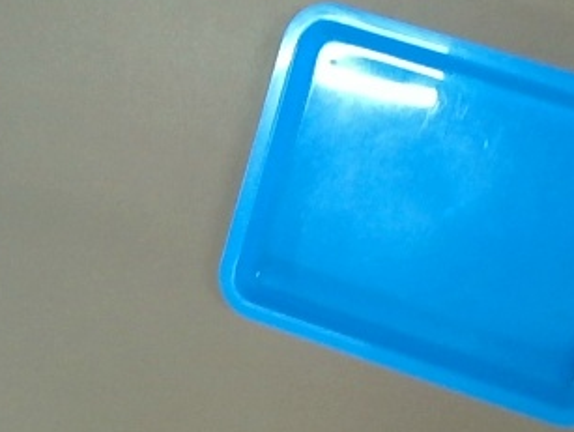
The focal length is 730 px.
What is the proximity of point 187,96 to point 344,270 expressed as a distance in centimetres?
20.1

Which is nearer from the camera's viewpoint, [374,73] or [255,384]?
[374,73]

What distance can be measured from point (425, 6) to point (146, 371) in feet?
1.32

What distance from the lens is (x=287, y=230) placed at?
626 millimetres

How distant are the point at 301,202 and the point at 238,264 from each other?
0.241 ft

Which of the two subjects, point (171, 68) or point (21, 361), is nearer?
point (171, 68)

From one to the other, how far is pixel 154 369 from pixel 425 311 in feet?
0.83

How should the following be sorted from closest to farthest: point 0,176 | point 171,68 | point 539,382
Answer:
point 539,382
point 171,68
point 0,176

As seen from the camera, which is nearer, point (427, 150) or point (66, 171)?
point (427, 150)

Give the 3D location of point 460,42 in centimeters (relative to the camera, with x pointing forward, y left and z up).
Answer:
(54.3, -13.3, 13.4)

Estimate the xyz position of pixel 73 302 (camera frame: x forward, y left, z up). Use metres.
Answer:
(0.693, 0.189, -0.078)

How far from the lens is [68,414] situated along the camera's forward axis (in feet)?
2.32

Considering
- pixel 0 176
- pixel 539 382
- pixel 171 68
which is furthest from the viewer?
pixel 0 176

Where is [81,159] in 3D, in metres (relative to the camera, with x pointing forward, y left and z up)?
(0.677, 0.178, 0.050)

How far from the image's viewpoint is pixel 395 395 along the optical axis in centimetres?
61.5

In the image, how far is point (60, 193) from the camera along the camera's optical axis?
686 mm

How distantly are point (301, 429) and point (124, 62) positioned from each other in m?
0.35

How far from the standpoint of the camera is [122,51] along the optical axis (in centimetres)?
65.6

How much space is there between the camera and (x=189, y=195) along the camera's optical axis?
651mm

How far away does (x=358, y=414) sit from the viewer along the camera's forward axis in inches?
24.66

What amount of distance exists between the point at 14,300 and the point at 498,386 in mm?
445

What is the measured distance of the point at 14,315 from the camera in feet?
2.33

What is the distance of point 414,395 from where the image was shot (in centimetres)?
61.0
